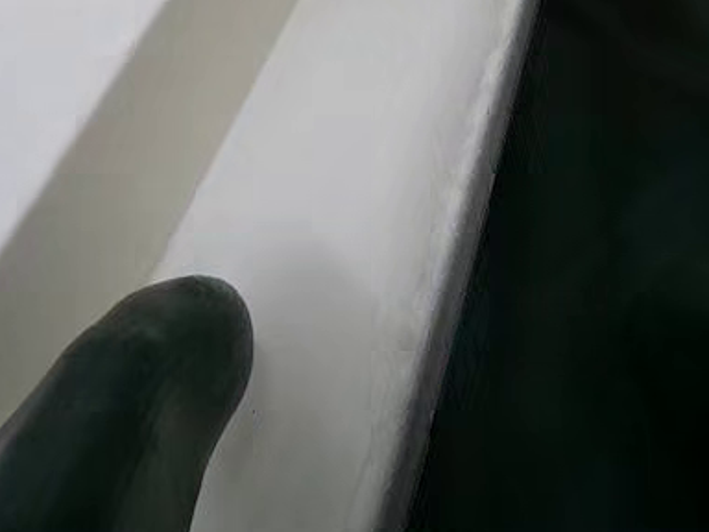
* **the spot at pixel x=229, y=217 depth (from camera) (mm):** 143
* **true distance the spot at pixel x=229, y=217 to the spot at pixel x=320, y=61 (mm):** 46
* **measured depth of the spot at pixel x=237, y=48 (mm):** 166
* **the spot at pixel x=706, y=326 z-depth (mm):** 78
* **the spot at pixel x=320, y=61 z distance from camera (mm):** 167
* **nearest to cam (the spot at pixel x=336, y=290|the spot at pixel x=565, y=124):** spot at pixel x=336, y=290
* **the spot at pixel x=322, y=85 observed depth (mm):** 162
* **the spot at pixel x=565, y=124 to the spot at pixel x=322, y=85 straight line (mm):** 54
